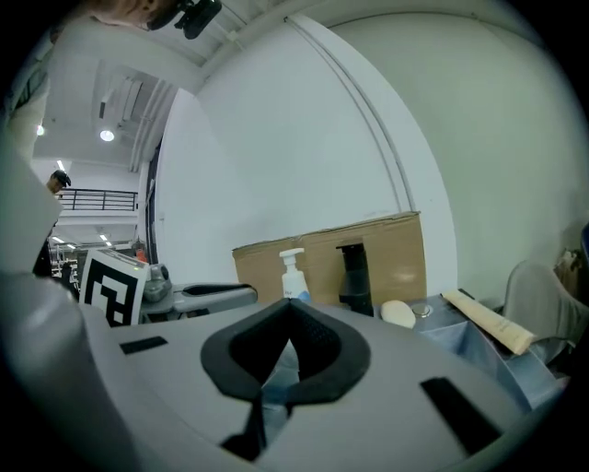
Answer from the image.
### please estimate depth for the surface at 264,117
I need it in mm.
~486 mm

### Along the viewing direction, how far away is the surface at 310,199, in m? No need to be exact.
~0.40 m

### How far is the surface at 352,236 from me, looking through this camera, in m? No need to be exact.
~0.31 m

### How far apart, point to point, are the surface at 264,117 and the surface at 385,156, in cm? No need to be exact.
~51 cm

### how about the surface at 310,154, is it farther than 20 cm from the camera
Yes

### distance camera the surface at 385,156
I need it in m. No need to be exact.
~0.29 m

